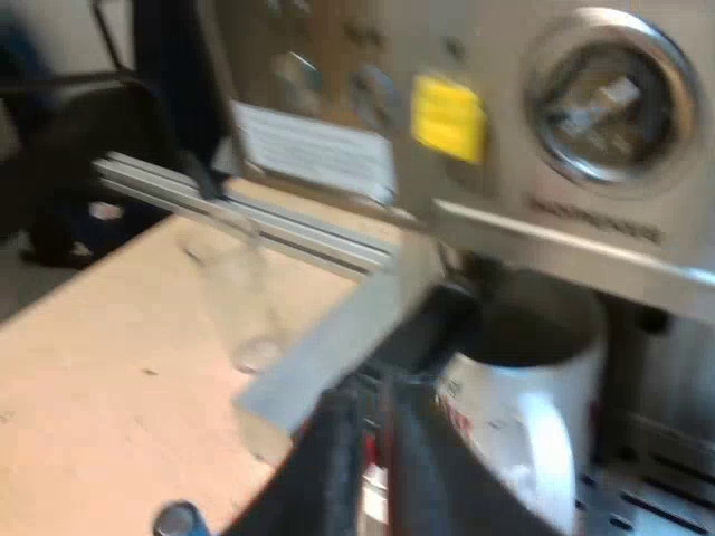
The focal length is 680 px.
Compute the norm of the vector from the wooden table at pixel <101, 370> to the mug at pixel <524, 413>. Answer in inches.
~14.8 in
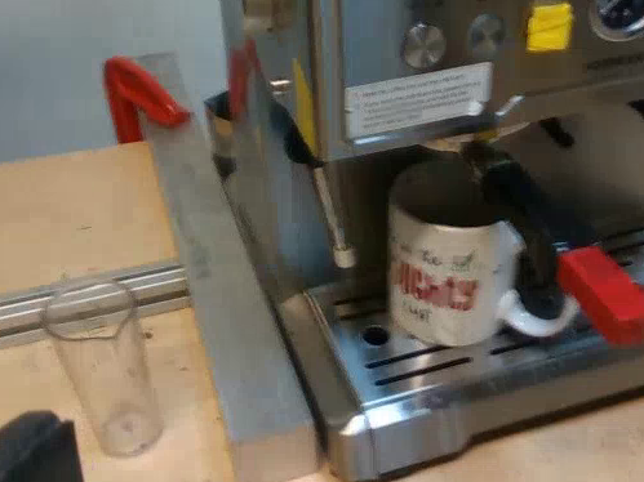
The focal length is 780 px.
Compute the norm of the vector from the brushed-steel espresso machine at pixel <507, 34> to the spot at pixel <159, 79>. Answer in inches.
~20.7 in
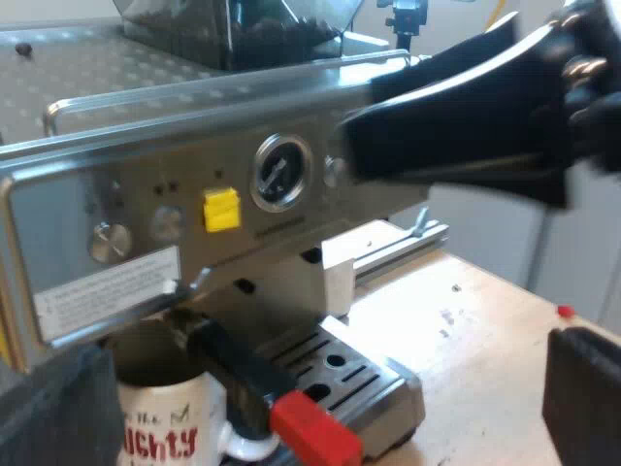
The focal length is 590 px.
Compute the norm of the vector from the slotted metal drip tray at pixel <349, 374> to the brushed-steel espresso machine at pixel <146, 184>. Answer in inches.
~12.0 in
